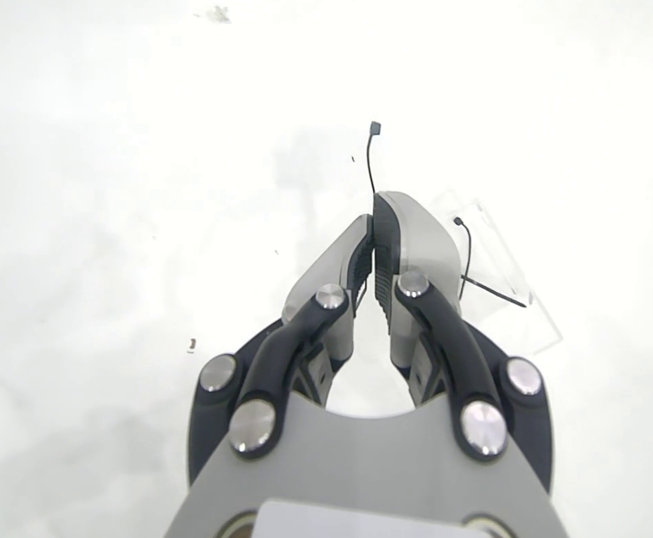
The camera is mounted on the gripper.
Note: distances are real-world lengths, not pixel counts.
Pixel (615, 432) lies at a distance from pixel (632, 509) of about 7.9 centimetres.
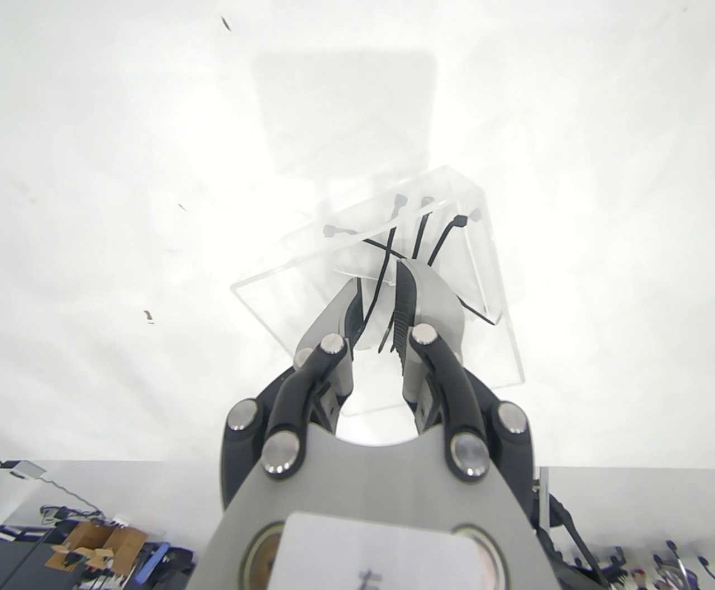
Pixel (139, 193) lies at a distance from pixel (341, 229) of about 9.8 centimetres.
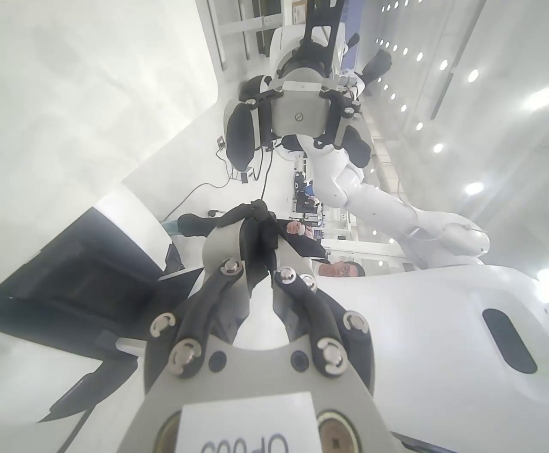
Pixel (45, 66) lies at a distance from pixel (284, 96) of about 26.0 centimetres.
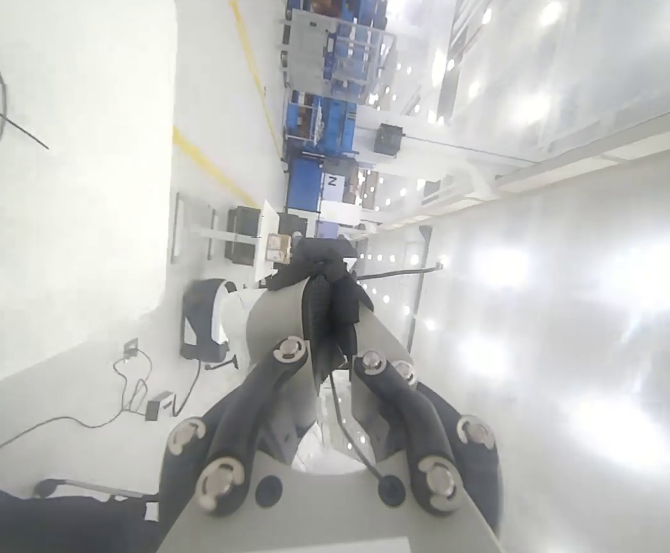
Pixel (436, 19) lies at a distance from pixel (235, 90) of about 445.8 centimetres.
